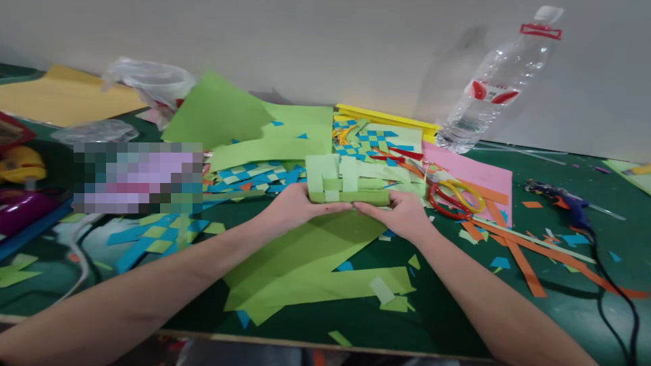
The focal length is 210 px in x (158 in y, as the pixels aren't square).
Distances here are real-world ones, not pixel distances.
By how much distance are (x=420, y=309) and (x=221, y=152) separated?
46.5 centimetres

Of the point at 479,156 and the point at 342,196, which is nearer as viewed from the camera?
the point at 342,196

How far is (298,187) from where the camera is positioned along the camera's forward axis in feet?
0.94

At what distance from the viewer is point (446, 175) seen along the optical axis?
0.40 meters

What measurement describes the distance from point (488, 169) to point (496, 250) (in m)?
0.25

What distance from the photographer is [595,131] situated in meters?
0.44

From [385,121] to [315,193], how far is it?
346 mm

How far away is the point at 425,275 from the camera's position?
10.43 inches

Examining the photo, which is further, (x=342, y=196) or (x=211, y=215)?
(x=211, y=215)

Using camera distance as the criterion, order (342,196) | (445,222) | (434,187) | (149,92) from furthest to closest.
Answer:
1. (149,92)
2. (434,187)
3. (445,222)
4. (342,196)

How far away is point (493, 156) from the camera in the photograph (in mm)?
455

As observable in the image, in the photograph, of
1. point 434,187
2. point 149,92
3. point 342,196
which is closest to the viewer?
point 342,196

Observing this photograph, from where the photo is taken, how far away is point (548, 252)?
277 mm

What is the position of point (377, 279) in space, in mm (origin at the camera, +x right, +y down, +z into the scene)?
(67, 162, 265)

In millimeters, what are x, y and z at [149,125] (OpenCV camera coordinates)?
(-358, -160, 531)

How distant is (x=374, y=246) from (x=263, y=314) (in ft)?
0.52

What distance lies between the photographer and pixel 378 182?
287 mm

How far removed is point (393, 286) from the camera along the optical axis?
257 mm

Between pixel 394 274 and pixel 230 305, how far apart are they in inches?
7.44

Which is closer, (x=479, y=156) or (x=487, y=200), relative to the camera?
(x=487, y=200)

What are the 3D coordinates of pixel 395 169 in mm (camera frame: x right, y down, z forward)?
(142, -36, 411)

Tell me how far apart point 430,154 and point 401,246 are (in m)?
0.30

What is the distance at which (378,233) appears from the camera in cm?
31.5
